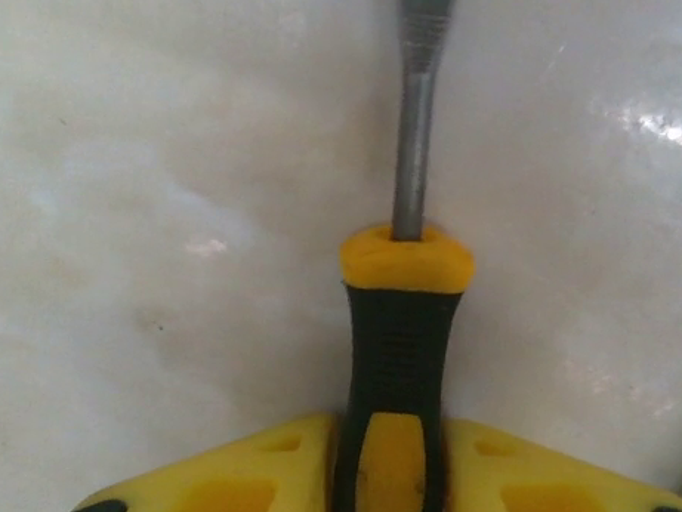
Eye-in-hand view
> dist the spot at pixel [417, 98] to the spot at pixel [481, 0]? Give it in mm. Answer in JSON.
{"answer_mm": 14}
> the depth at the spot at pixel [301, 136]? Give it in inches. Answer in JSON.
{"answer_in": 3.0}
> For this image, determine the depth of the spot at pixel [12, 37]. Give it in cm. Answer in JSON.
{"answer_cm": 7.5}
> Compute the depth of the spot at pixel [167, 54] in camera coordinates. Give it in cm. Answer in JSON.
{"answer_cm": 7.4}
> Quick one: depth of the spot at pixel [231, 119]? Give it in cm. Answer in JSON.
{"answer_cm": 7.6}
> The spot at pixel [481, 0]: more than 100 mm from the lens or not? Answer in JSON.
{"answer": false}
